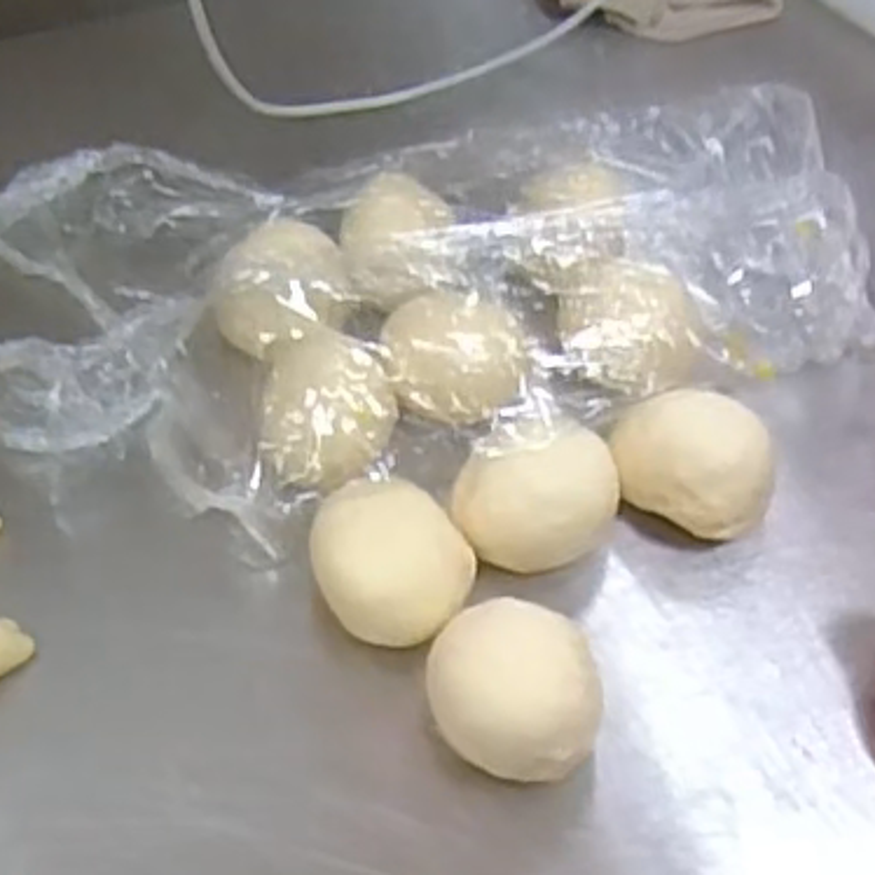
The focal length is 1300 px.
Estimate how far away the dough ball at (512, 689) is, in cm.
42.7
